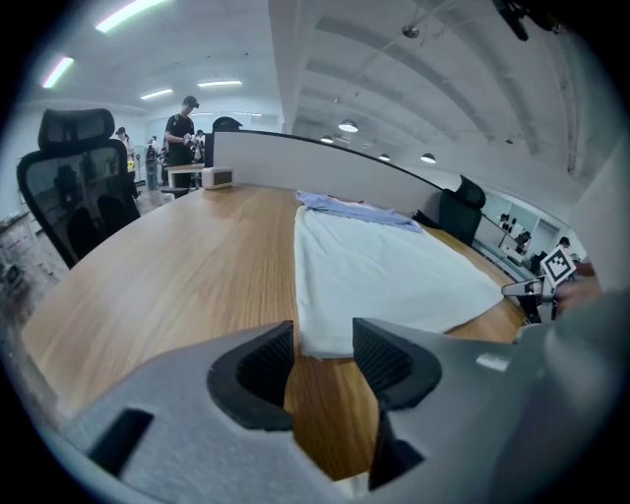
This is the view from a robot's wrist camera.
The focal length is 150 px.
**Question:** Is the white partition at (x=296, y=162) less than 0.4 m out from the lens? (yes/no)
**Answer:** no

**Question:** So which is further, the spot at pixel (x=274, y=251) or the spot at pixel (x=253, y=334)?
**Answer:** The spot at pixel (x=274, y=251) is farther.

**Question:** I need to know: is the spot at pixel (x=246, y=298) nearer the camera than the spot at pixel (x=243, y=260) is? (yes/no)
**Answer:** yes

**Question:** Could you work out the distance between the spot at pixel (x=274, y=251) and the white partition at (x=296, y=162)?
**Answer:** Roughly 0.591 m.

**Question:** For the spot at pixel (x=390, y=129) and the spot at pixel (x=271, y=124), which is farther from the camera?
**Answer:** I think the spot at pixel (x=390, y=129).

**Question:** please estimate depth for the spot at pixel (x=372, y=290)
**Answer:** Close to 0.172 m.

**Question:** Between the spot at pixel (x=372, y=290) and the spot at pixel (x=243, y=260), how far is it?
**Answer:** I'd say 0.163 m.

